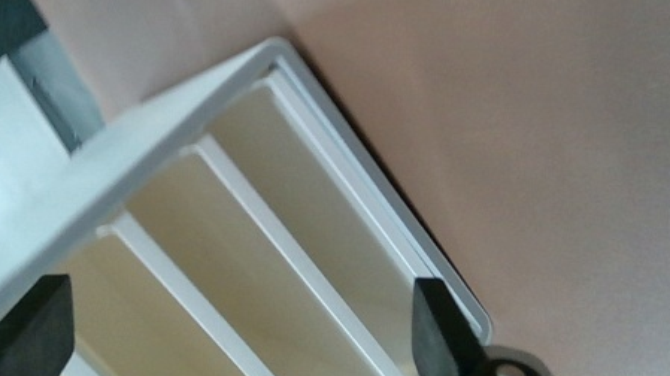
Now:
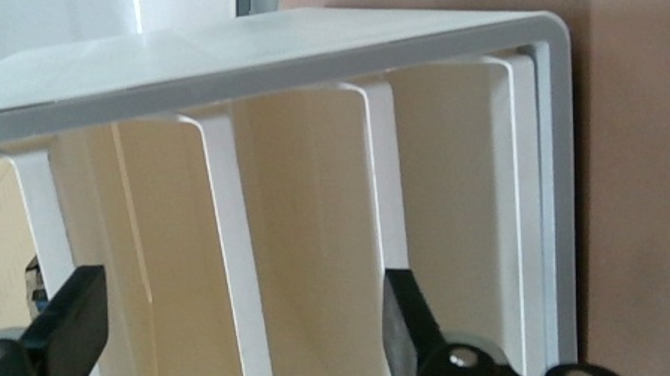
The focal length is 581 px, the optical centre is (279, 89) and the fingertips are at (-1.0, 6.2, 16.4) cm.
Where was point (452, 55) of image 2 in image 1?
[235, 93]
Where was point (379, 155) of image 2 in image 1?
[231, 180]
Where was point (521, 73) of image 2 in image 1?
[279, 80]
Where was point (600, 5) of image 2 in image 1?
[294, 18]
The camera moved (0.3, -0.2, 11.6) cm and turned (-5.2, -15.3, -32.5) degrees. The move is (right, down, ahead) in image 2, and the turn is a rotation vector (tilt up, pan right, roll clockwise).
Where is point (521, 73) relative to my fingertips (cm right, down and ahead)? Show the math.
Match in image 1: (279, 80)
Lens distortion: small
With the camera's turn undone = (279, 80) rotated by (5.2, 15.3, 32.5) degrees = (450, 74)
Shift in x = 450 − 521 = -71 px
Pixels from centre = 450 − 279 = 171 px
Depth = (focal length × move right − pixels from centre × move ahead) / shift = (581 × 0.3 − 171 × 11.6) / (-71) = (174.3 − 1983.6) / (-71) = -1809.3 / (-71) = 25.5 cm
Right of the camera = (x − centre x) × depth / focal length = (521 − 279) × 25.5 / 581 = 10.6 cm
Down from the camera = (y − centre y) × depth / focal length = (73 − 89) × 25.5 / 581 = -0.7 cm
Offset = (right, down, depth) − fingertips = (10.6, -0.7, 25.5) − (-1.0, 6.2, 16.4) = (11.6, -6.9, 9.1) cm
Between the fingers? no
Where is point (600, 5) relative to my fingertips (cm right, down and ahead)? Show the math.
Match in image 1: (294, 18)
Lens distortion: small
With the camera's turn undone = (294, 18) rotated by (5.2, 15.3, 32.5) degrees = (502, 27)
Shift in x = 502 − 600 = -98 px
Pixels from centre = 502 − 279 = 223 px
Depth = (focal length × move right − pixels from centre × move ahead) / shift = (581 × 0.3 − 223 × 11.6) / (-98) = (174.3 − 2586.8) / (-98) = -2412.5 / (-98) = 24.6 cm
Right of the camera ≈ 13.7 cm
Down from the camera ≈ -3.6 cm
Offset = (right, down, depth) − fingertips = (13.7, -3.6, 24.6) − (-1.0, 6.2, 16.4) = (14.7, -9.8, 8.2) cm
Between the fingers? no
